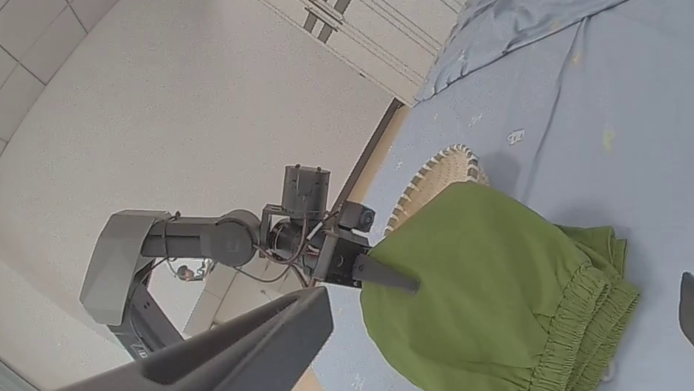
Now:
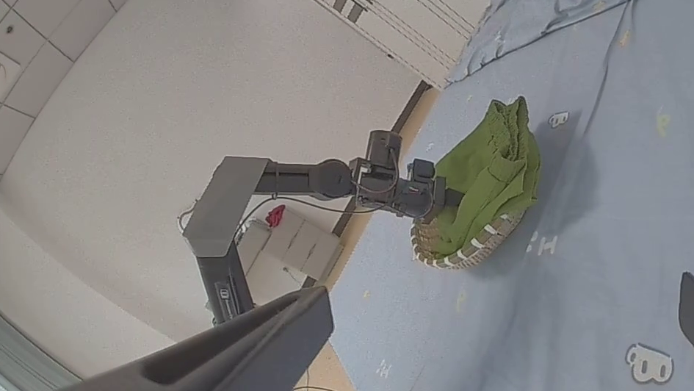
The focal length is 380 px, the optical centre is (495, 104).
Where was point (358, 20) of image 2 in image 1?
[328, 40]
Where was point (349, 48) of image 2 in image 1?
[320, 67]
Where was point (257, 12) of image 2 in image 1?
[228, 32]
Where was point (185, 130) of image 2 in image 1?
[158, 153]
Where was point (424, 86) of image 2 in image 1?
[397, 104]
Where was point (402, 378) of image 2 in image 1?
[375, 390]
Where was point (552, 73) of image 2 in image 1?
[511, 92]
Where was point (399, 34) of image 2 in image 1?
[369, 54]
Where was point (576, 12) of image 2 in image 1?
[534, 31]
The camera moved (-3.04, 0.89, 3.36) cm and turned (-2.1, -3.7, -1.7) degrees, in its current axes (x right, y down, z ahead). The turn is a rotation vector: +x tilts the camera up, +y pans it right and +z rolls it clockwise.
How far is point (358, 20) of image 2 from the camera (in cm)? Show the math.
Match in image 1: (328, 40)
Lens distortion: too large to triangulate
Depth ≈ 242.2 cm
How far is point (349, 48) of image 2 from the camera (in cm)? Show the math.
Match in image 1: (320, 67)
Lens distortion: too large to triangulate
Depth ≈ 369.3 cm
